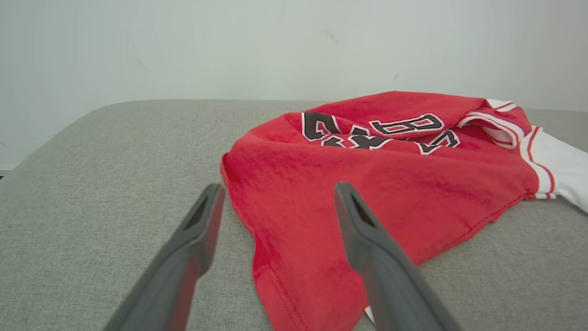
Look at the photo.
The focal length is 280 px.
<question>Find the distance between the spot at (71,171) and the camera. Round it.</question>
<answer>28 centimetres</answer>
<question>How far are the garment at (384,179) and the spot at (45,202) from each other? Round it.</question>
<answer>31 centimetres</answer>
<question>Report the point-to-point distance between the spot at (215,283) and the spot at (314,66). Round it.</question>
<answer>53 centimetres</answer>
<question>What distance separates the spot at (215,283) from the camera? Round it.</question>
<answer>19 centimetres</answer>
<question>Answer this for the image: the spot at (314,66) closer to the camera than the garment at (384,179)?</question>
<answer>no</answer>
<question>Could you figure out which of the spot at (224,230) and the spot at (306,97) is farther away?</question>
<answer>the spot at (306,97)</answer>
